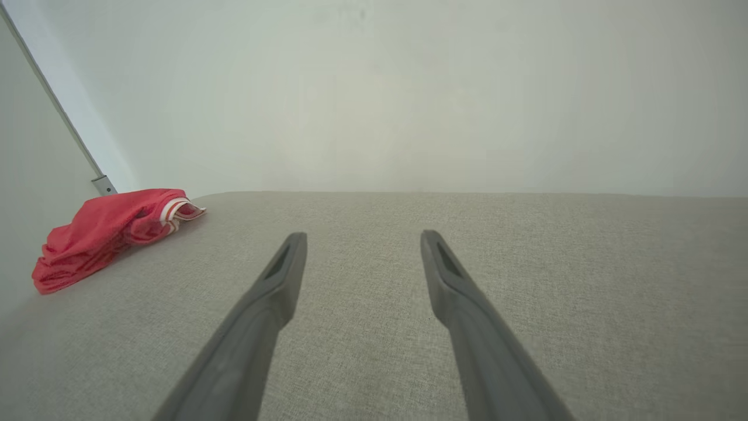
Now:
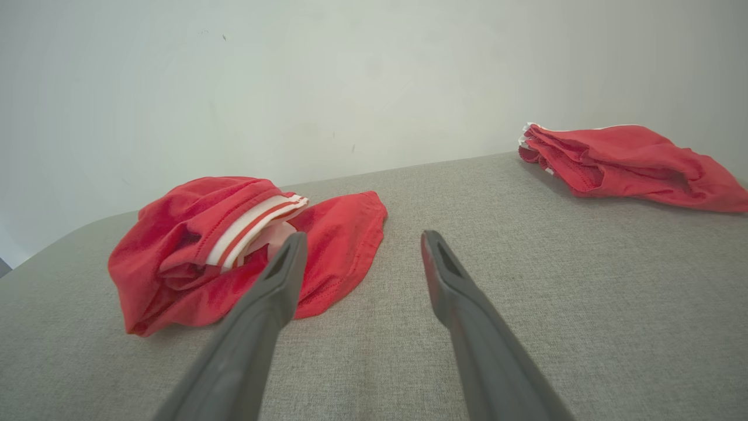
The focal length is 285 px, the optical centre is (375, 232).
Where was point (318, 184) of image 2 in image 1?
[453, 199]
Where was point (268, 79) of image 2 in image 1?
[404, 64]
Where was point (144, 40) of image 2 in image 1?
[280, 14]
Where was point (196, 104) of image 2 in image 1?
[320, 88]
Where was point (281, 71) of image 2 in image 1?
[423, 55]
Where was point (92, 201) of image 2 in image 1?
[209, 173]
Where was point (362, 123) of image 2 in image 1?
[509, 126]
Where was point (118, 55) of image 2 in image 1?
[252, 30]
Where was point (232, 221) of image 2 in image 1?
moved
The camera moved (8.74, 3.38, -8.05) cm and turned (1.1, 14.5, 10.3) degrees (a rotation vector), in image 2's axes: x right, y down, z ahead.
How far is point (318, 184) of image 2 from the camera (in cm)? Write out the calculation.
In image 1: (453, 199)
Lens distortion: small
Without the rotation = (453, 199) rotated by (-1.1, -14.5, -10.3) degrees = (373, 199)
Parallax in x = 373 - 318 = 55 px
Pixels from centre = 373 - 375 = -2 px
Depth = (focal length × move right - pixels from centre × move ahead) / parallax = (285 × 8.74 - (-2) × (-8.05)) / 55 = (2490.9 - 16.1) / 55 = 2474.8 / 55 = 45.0 cm
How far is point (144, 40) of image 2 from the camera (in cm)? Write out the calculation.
In image 1: (280, 14)
Lens distortion: too large to triangulate
Depth by eye ≈ 52.1 cm
